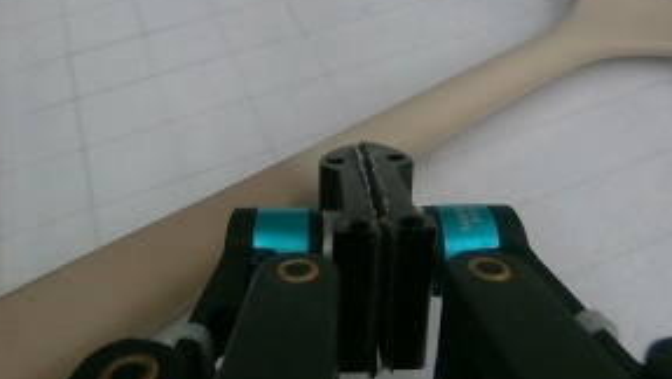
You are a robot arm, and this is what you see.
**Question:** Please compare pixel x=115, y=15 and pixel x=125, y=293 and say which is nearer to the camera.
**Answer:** Pixel x=125, y=293

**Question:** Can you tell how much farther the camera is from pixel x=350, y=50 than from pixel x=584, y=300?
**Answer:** 3.9 centimetres

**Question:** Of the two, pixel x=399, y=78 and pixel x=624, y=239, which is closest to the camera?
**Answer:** Pixel x=624, y=239

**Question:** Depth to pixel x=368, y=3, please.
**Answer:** 16.7 centimetres

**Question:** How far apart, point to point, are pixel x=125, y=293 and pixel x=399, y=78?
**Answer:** 9.6 centimetres

